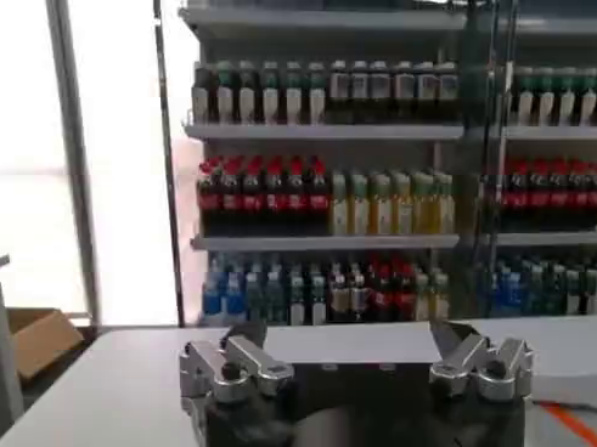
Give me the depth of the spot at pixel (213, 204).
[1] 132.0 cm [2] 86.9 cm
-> [1] 132.0 cm
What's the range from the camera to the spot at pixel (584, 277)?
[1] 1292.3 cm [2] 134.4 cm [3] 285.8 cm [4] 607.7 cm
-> [2] 134.4 cm
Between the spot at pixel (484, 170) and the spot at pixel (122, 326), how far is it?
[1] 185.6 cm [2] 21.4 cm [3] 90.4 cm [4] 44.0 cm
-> [1] 185.6 cm
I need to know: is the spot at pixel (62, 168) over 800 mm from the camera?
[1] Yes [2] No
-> [1] Yes
